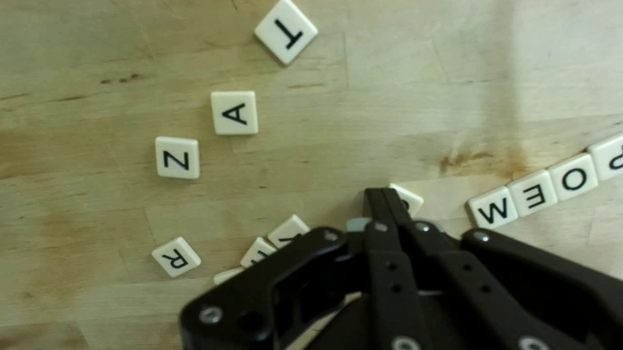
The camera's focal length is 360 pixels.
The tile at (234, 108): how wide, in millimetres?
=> roughly 19 mm
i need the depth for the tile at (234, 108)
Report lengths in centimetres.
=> roughly 15.5 cm
